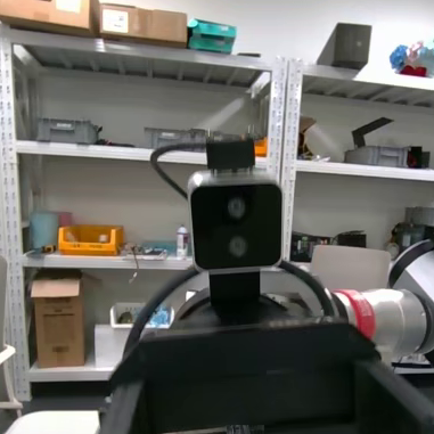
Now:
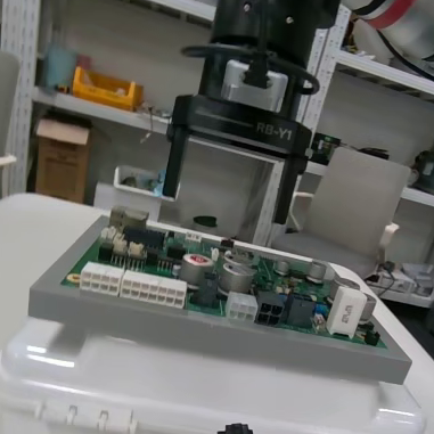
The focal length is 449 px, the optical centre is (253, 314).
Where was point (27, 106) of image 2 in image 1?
[19, 273]
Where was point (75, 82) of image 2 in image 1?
[60, 242]
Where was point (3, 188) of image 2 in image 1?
[7, 378]
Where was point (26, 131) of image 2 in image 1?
[21, 295]
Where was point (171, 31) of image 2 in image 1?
[140, 175]
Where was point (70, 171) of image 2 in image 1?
[67, 321]
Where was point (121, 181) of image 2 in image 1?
[117, 320]
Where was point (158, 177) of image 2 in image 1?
[152, 306]
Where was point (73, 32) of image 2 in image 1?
[51, 196]
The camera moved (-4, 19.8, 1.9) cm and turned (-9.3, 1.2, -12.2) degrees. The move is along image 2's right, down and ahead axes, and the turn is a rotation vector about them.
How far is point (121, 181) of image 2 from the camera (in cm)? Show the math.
Same point in image 1: (117, 320)
Lens distortion: small
Corrected for the turn = (117, 320) rotated by (9.3, -1.2, 12.2) degrees = (114, 216)
Shift in y = 216 − 181 = 35 px
Pixels from centre = 216 − 314 = -98 px
Depth = (focal length × move down − pixels from centre × move ahead) / shift = (449 × 19.8 − (-98) × 1.9) / 35 = (8890.2 − (-186.2)) / 35 = 9076.4 / 35 = 259.3 cm
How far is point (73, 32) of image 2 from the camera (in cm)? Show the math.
Same point in image 1: (51, 196)
Lens distortion: too large to triangulate
Depth ≈ 242.2 cm
